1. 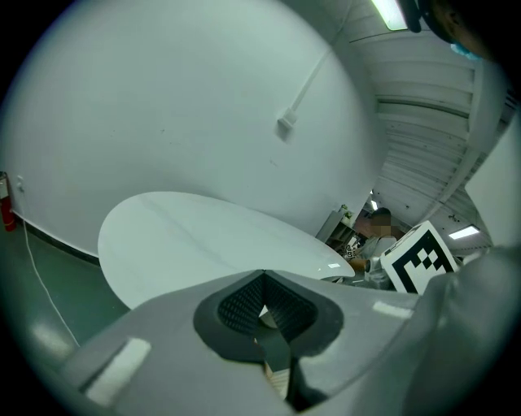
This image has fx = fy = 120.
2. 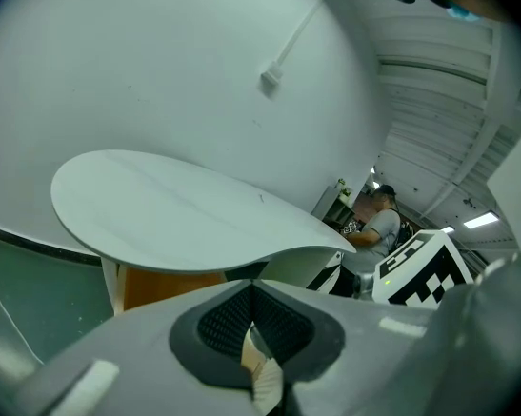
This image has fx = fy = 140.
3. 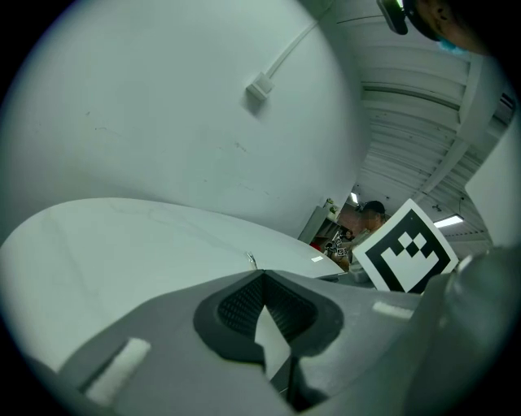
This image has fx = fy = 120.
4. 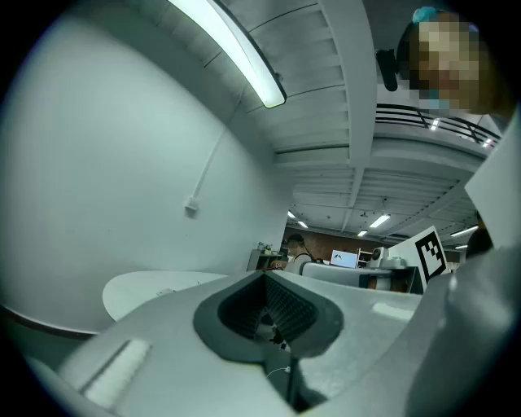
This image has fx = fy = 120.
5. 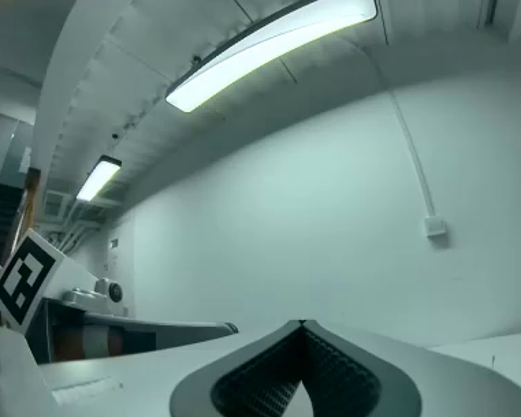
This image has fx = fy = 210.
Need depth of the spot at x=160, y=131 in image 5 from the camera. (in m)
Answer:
1.995 m.
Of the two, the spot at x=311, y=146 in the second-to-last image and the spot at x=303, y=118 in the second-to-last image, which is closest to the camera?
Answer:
The spot at x=303, y=118 in the second-to-last image.
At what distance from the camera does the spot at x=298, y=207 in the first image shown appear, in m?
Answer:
0.956 m.
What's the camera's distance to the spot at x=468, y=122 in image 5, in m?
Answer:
0.682 m.
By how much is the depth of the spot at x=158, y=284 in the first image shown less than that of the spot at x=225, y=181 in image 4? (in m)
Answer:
1.024 m.
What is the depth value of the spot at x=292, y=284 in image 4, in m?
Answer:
0.084 m.
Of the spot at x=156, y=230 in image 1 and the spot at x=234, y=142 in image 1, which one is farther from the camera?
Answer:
The spot at x=234, y=142 in image 1.
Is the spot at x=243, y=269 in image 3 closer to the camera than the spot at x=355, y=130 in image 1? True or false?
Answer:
True.
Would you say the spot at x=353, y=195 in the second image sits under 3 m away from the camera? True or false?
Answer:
True.
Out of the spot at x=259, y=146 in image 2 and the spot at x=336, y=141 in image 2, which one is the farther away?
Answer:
The spot at x=336, y=141 in image 2.
